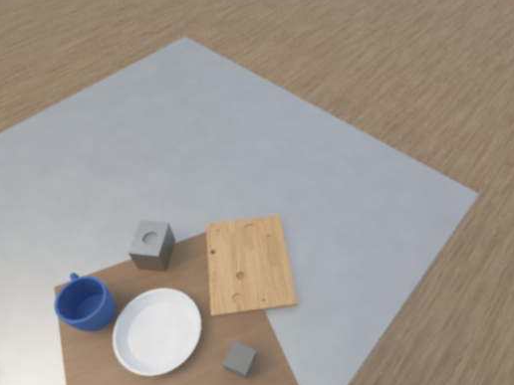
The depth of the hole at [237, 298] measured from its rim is 0.005 m.
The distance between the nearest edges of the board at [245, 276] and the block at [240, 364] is 0.059 m.
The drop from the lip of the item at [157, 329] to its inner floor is 0.018 m.
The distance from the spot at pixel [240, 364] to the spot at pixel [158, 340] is 0.161 m.
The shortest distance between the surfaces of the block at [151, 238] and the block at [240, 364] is 0.206 m.
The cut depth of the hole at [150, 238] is 0.007 m.
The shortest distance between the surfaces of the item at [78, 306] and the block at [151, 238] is 0.066 m.
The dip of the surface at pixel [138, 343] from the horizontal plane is 0°.
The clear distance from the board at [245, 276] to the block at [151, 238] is 0.066 m.
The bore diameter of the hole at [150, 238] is 0.029 m.
